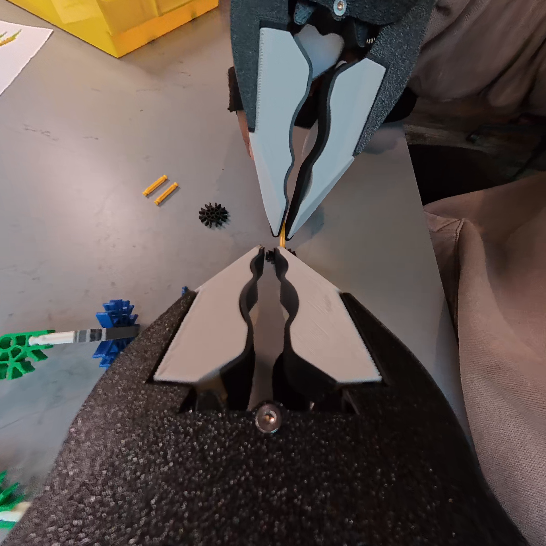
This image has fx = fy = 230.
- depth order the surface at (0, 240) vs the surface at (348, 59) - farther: the surface at (0, 240)
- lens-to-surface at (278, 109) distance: 11.7 centimetres
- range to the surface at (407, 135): 134.7 centimetres
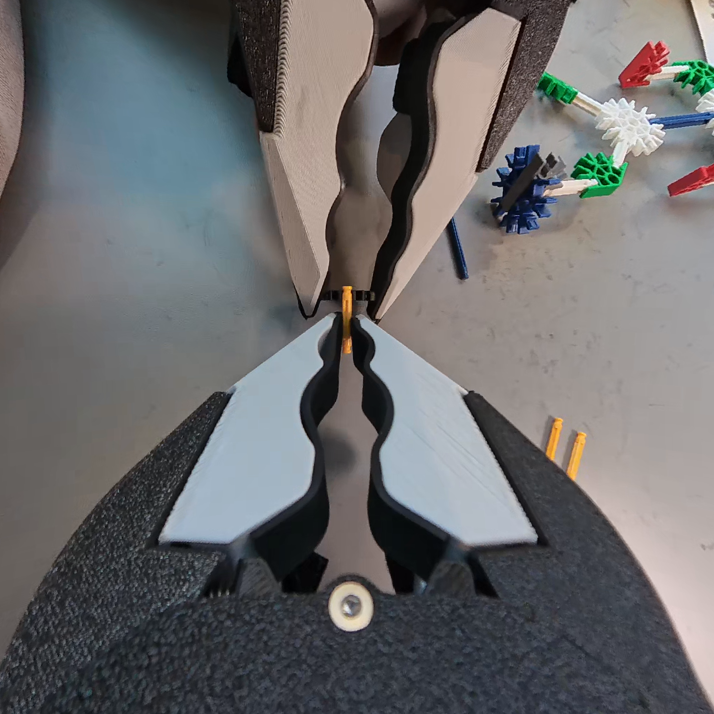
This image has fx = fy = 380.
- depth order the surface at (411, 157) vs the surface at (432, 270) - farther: the surface at (432, 270)
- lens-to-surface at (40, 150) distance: 15.4 centimetres
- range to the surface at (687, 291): 22.1 centimetres
